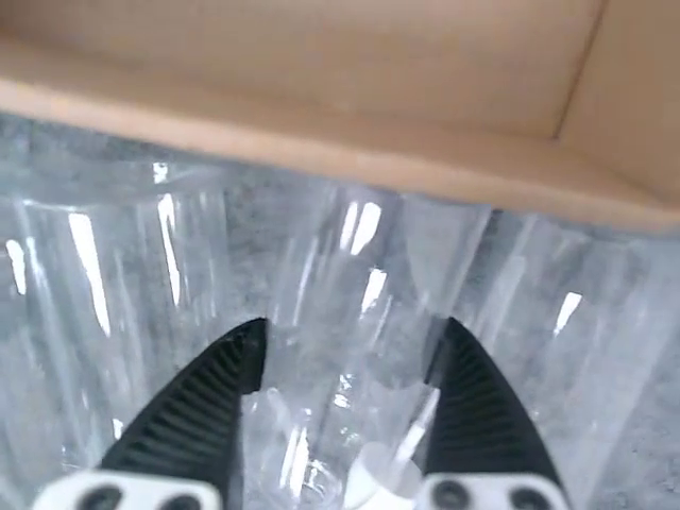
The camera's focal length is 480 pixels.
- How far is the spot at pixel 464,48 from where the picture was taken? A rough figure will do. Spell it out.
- Thirteen centimetres.
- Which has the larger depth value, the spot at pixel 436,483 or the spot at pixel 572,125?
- The spot at pixel 572,125.
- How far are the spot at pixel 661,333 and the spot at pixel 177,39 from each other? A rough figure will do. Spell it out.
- Sixteen centimetres.
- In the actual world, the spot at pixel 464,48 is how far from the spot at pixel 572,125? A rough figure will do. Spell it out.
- Four centimetres.
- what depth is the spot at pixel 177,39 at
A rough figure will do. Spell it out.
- Thirteen centimetres.
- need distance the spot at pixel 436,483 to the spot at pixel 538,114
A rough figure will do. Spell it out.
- Ten centimetres.
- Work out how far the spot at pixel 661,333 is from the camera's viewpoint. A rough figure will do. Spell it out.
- Fourteen centimetres.
